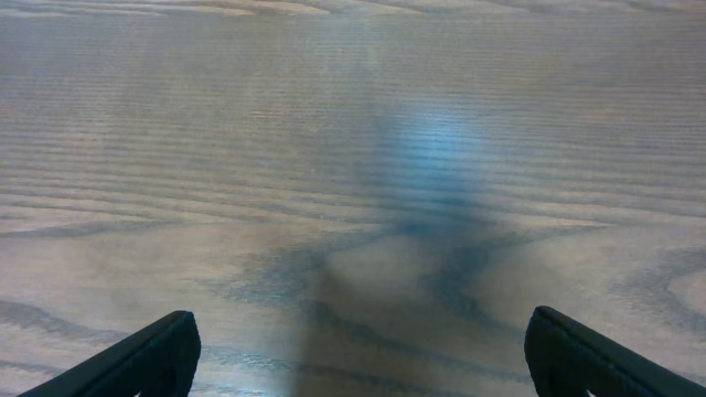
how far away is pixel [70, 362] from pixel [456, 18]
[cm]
33.7 cm
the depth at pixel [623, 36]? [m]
0.267 m
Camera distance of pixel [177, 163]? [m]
0.233 m
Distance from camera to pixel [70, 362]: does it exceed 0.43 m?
no
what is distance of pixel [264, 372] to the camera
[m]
0.180 m
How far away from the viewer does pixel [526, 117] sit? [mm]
239 mm
